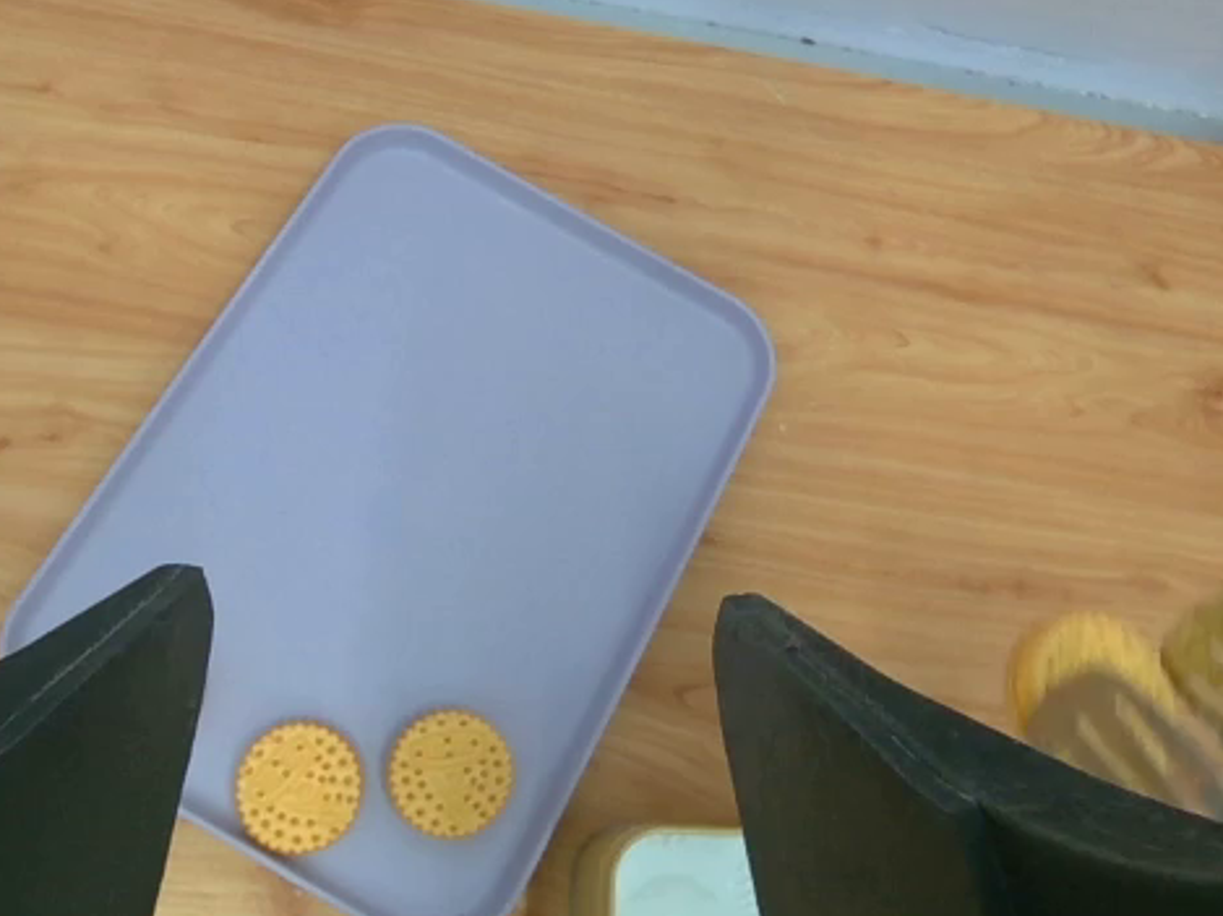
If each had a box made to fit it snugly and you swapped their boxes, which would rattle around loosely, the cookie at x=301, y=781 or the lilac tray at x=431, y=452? the cookie
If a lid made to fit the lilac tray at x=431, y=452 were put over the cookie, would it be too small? no
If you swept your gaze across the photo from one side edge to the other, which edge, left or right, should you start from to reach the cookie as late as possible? right
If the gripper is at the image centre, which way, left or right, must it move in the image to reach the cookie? left
